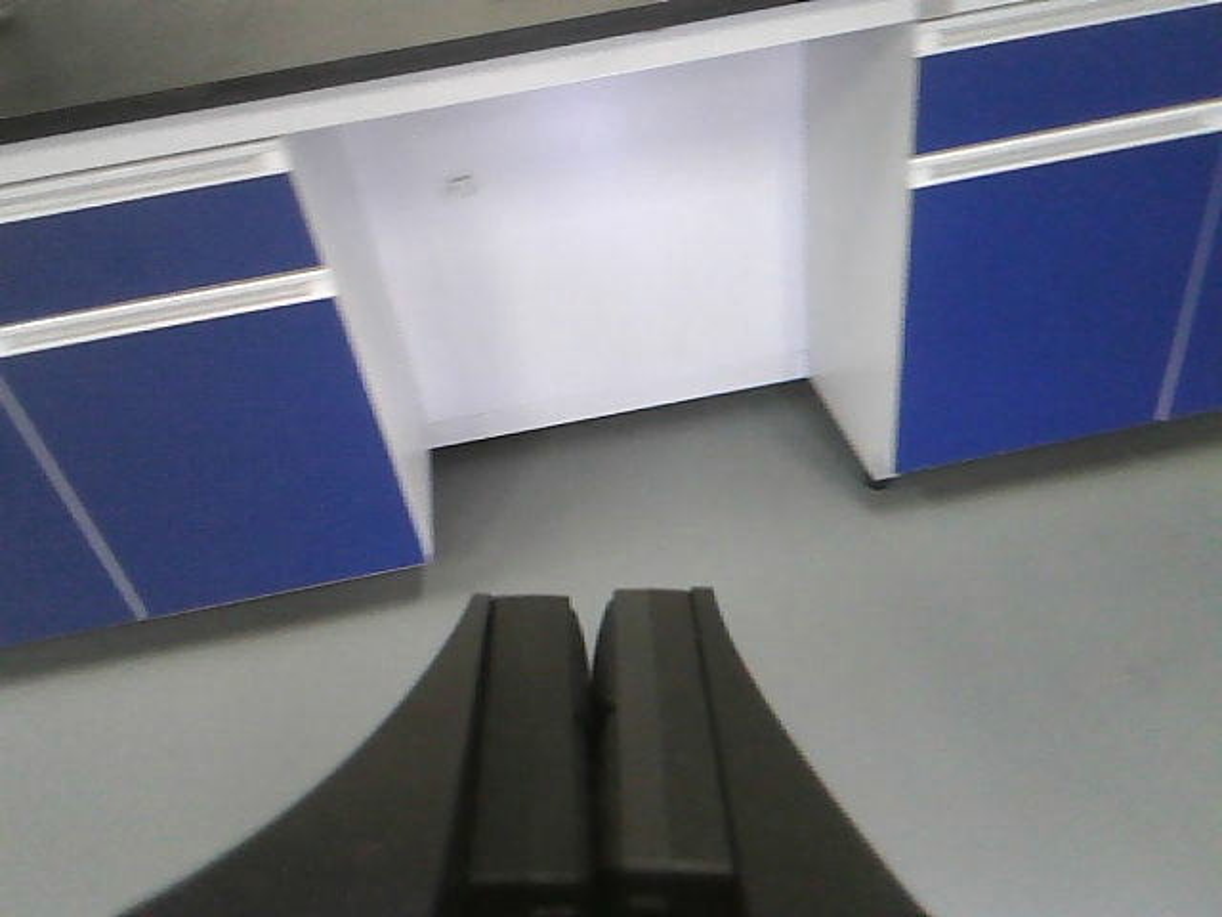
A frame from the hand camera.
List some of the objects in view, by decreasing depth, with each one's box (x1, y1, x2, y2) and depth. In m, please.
blue lab cabinet: [897, 136, 1222, 472]; 1.175 m
blue lab cabinet: [6, 300, 424, 615]; 1.139 m

